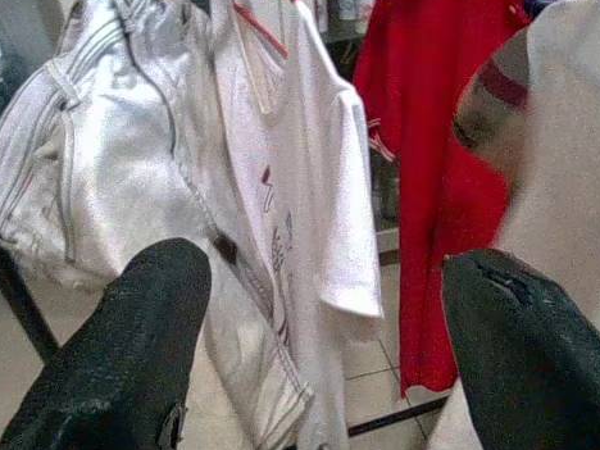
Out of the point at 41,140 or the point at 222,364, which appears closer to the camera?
the point at 41,140

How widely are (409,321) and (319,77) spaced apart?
1.693ft

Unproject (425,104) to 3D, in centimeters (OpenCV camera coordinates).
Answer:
(14.2, -13.7, 59.4)

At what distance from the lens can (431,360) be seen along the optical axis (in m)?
0.773

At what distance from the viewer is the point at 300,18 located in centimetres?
32.9

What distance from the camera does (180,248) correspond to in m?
0.096

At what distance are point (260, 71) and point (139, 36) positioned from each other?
0.341 ft

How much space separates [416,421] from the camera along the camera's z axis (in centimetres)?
97.4

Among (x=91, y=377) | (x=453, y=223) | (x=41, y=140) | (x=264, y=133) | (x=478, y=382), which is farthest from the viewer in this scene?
(x=453, y=223)

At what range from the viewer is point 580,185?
13.92 inches

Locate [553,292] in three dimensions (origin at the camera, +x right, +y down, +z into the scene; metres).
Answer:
(0.037, 0.010, 0.076)

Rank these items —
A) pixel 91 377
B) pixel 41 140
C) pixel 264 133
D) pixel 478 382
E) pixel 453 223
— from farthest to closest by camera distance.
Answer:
pixel 453 223 → pixel 264 133 → pixel 41 140 → pixel 478 382 → pixel 91 377

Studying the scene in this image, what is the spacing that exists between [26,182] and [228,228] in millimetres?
213

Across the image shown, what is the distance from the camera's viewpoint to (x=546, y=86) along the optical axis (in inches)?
13.92

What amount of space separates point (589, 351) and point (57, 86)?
0.352 m

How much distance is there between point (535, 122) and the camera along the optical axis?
14.65 inches

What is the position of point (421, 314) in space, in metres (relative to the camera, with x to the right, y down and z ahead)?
(0.173, 0.129, 0.742)

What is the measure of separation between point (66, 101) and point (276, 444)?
0.383 metres

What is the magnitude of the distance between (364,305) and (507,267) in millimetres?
261

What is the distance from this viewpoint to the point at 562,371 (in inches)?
2.56

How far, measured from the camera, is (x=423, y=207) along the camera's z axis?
661 millimetres

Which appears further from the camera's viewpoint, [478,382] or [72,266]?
[72,266]

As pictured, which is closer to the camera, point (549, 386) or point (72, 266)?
point (549, 386)
